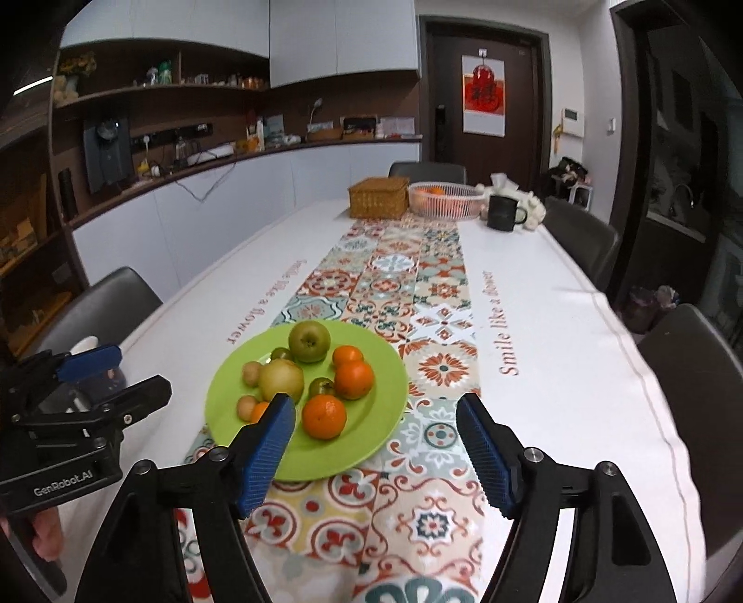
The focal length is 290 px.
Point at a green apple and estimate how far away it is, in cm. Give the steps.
Pixel: (308, 337)
Endpoints: (288, 343), (330, 339)
Span in pixels = sqrt((330 - 288)^2 + (343 - 339)^2) = 42 px
True span: about 4.8 cm
Depth = focal length * true span / span in pixels = 290 * 4.8 / 42 = 33.1 cm
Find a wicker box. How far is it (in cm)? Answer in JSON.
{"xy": [375, 197], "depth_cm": 77.6}
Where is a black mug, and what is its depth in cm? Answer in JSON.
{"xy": [501, 210], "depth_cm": 70.0}
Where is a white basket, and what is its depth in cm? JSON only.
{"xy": [458, 202], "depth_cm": 75.8}
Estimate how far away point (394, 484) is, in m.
0.214
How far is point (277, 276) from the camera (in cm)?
53.8
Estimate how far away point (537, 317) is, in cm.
40.1
